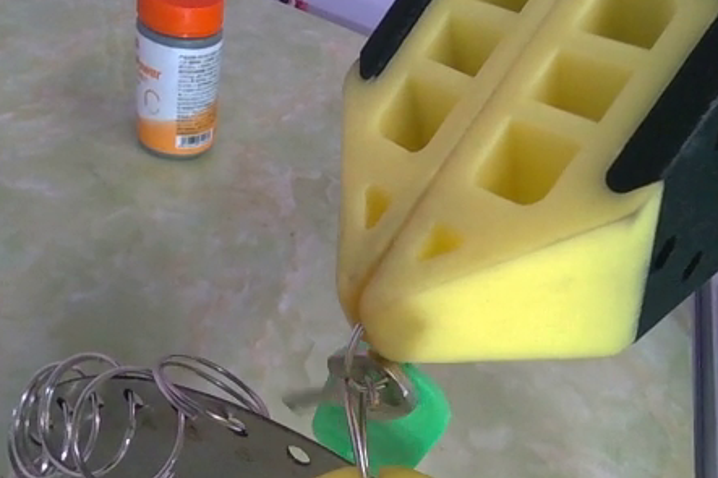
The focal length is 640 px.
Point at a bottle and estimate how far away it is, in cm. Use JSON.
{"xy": [177, 5], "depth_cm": 37.3}
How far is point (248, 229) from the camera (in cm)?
40.7
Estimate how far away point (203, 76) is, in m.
0.406
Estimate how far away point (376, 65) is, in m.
0.097
